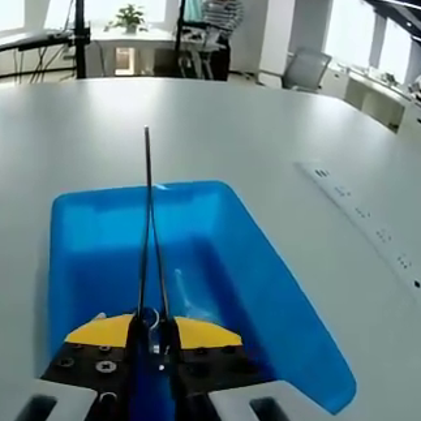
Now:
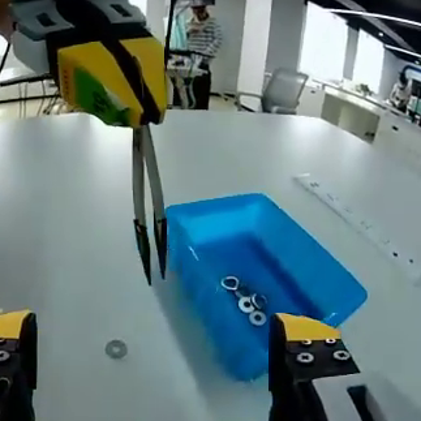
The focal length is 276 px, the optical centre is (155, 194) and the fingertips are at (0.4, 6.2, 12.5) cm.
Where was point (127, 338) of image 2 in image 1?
out of view
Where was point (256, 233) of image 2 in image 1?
[211, 240]
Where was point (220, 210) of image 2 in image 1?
[156, 202]
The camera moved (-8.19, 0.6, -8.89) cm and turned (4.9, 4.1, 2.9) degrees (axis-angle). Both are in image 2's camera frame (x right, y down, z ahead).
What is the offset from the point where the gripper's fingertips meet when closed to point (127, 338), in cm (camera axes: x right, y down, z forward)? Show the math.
Same point in image 1: out of view, so can't triangulate
Depth by eye ≈ 19.0 cm
Right of the camera ≈ -2.2 cm
Down from the camera ≈ 11.0 cm
From the fingertips = (right, down, depth) − fingertips = (-2.2, 11.0, 19.0) − (0.4, 6.2, 12.5) = (-2.6, 4.8, 6.5) cm
Is that point where the fingertips would close? no
